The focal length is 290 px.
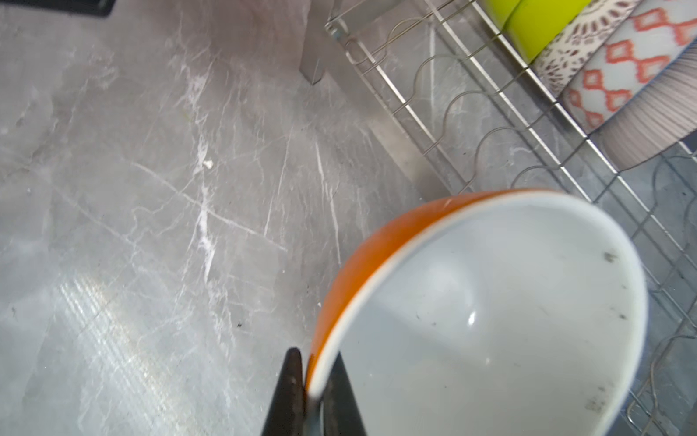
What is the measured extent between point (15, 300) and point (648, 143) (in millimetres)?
451

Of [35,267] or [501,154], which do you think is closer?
[35,267]

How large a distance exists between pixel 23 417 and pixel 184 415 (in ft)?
0.32

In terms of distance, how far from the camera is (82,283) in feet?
0.62

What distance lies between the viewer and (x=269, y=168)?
0.24 m

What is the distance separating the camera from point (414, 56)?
11.68 inches

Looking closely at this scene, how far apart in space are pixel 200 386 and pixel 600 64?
1.173 ft

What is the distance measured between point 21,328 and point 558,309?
0.30 meters

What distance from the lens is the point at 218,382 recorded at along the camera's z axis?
204 millimetres

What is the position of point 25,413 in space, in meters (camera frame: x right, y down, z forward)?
(-0.204, 0.115, 0.171)

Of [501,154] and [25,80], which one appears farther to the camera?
[501,154]

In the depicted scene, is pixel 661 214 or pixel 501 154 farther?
pixel 661 214

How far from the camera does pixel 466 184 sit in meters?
0.29

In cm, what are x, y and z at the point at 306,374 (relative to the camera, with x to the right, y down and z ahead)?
(-1.1, 3.7, 7.7)

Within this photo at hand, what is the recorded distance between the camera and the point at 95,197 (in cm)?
19.9

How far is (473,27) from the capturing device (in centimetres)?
32.3

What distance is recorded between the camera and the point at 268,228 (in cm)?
23.0
